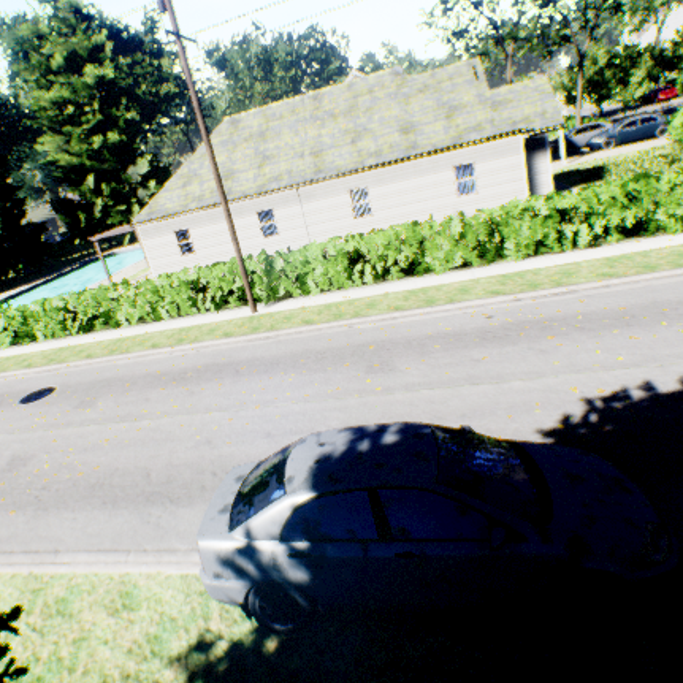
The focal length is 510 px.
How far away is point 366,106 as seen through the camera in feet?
87.3

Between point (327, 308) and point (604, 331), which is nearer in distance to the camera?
point (604, 331)

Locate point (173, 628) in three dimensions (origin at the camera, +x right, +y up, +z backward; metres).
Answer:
(-2.01, -3.41, -6.02)

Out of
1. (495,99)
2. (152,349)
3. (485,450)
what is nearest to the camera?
(485,450)

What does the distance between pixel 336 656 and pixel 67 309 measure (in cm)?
1853

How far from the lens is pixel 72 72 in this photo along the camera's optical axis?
46652mm

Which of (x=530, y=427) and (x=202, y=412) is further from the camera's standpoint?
(x=202, y=412)

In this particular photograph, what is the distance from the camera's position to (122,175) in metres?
49.6

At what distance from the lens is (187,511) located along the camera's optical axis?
8189mm

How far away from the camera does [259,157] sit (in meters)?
26.9

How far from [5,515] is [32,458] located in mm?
2091

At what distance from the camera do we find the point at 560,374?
9964mm

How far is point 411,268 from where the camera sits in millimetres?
17999

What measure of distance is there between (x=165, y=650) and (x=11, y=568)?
11.6 ft

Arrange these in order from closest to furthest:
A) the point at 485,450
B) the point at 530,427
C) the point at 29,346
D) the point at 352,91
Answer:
1. the point at 485,450
2. the point at 530,427
3. the point at 29,346
4. the point at 352,91

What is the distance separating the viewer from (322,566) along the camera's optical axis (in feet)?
17.6

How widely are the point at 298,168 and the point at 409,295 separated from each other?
13.2 m

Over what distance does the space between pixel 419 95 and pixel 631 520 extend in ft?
82.5

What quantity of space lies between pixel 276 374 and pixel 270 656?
294 inches

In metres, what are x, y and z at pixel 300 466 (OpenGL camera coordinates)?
(-0.49, -1.42, -5.87)

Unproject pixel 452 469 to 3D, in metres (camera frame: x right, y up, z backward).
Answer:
(1.12, -1.32, -5.55)

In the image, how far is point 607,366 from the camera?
390 inches

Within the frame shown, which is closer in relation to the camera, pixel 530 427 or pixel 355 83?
pixel 530 427
